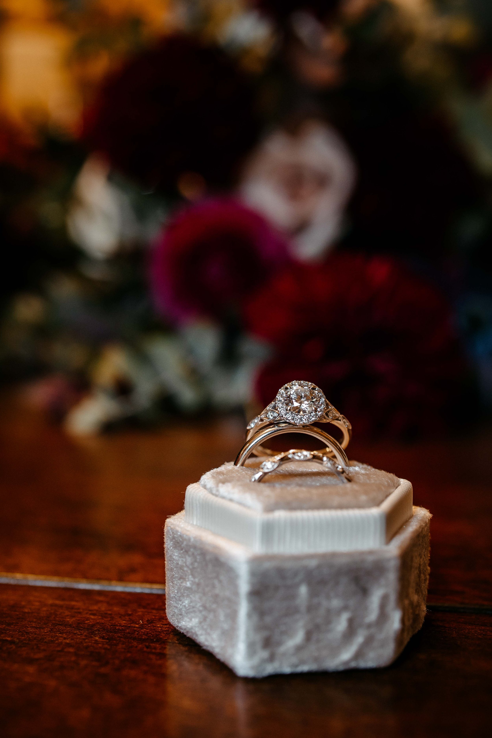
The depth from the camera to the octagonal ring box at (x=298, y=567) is 7.9 in.
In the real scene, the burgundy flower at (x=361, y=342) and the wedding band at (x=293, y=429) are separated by 6.6 in, point to point.
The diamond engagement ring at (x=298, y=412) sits 8.9 in from the camera.
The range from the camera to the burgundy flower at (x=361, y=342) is 15.2 in.
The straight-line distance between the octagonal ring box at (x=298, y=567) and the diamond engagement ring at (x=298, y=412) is 1.5 in.
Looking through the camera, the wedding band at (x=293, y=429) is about 8.8 in away.
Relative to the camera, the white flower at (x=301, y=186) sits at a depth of 19.1 in.
